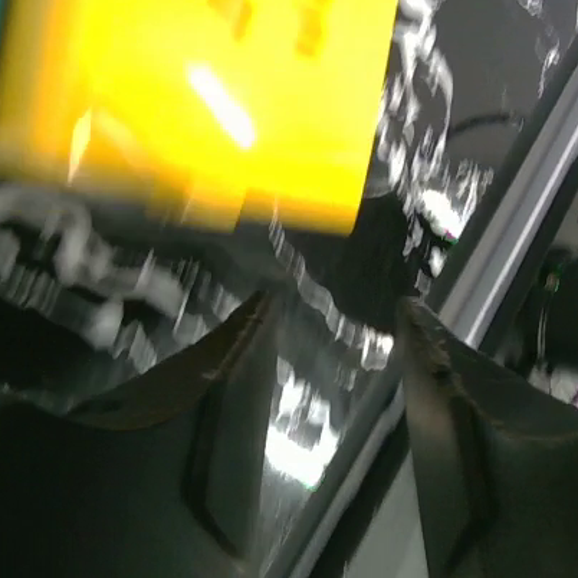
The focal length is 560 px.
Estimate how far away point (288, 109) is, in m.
0.09
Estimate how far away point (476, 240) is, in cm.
28.4
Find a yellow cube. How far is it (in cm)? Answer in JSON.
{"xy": [194, 52], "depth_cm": 7.8}
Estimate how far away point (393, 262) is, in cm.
21.1
